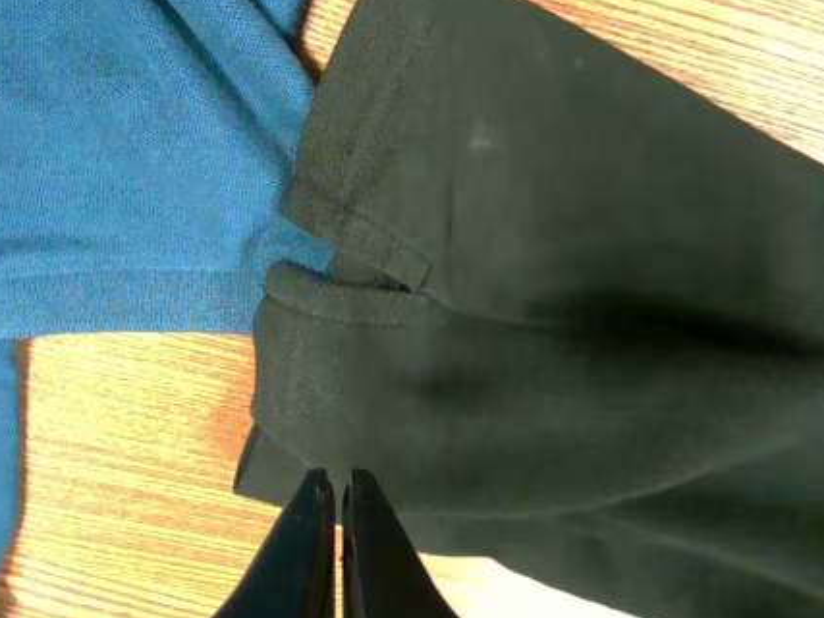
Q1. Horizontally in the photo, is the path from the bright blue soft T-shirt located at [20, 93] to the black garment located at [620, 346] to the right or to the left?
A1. right

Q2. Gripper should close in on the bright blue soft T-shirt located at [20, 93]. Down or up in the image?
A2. up

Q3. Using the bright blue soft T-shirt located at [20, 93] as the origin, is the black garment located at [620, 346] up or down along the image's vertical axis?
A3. down

